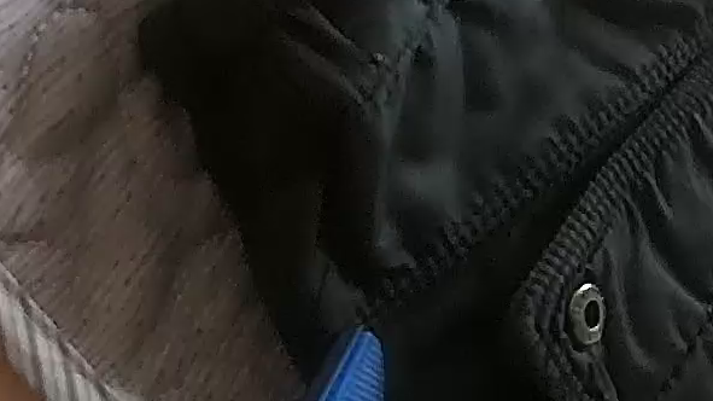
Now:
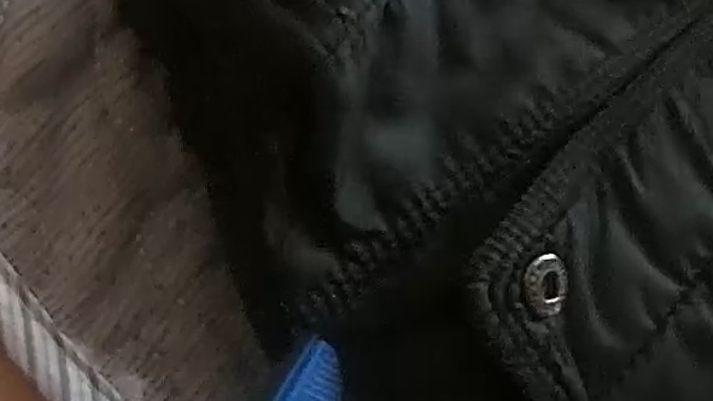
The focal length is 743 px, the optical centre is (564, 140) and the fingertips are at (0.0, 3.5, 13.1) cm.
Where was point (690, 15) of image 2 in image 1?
[707, 39]
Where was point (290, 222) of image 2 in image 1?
[326, 265]
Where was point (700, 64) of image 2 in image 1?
out of view
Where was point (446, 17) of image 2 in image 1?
[472, 55]
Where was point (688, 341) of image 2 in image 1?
out of view
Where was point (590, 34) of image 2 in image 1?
[610, 64]
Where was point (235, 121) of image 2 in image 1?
[266, 165]
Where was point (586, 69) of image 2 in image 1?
[608, 99]
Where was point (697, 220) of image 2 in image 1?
out of view
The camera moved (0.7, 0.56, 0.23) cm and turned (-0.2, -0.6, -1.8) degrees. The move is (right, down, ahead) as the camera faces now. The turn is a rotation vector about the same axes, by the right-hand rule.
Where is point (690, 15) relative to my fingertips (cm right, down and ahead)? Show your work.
In image 1: (707, 39)
Lens distortion: small
Without the rotation = (707, 39) rotated by (0.2, 0.6, 1.8) degrees = (718, 41)
Parallax in x = 718 - 690 = 28 px
Pixels from centre = 718 - 564 = 154 px
Depth = (focal length * move right - pixels from centre * move ahead) / parallax = (743 * 0.7 - 154 * 0.23) / 28 = (520.1 - 35.42) / 28 = 484.68 / 28 = 17.3 cm
Right of the camera = (x - centre x) * depth / focal length = (690 - 564) * 17.3 / 743 = 2.9 cm
Down from the camera = (y - centre y) * depth / focal length = (15 - 140) * 17.3 / 743 = -2.9 cm
Offset = (right, down, depth) - fingertips = (2.9, -2.9, 17.3) - (0.0, 3.5, 13.1) = (2.9, -6.4, 4.2) cm
Between the fingers? no
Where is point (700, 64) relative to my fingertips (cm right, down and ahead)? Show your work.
In image 1: out of view, so can't triangulate
Depth ≈ 16.9 cm
Right of the camera = (x - centre x) * depth / focal length = (700 - 564) * 16.9 / 743 = 3.1 cm
Down from the camera = (y - centre y) * depth / focal length = (64 - 140) * 16.9 / 743 = -1.7 cm
Offset = (right, down, depth) - fingertips = (3.1, -1.7, 16.9) - (0.0, 3.5, 13.1) = (3.1, -5.2, 3.8) cm
Between the fingers? no
